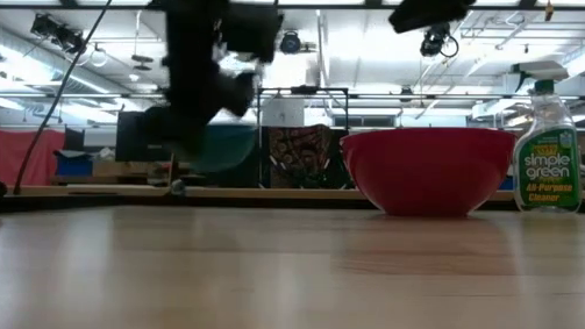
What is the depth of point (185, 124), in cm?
43.8
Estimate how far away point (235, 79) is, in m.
0.507
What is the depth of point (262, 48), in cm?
47.2
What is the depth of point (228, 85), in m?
0.485
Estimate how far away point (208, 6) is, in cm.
50.7
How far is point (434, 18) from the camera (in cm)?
48.1
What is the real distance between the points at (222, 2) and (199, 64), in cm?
8.1
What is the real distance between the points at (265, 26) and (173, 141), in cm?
17.5
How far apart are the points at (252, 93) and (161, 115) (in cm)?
11.8
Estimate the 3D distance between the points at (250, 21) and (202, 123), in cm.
14.6
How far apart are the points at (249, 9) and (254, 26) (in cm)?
2.8
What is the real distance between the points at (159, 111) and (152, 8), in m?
0.116
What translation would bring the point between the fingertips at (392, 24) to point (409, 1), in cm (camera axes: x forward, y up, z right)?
-4.0, 1.3, 1.3
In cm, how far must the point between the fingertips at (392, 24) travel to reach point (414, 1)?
4.8
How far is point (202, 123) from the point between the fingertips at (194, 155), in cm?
7.6
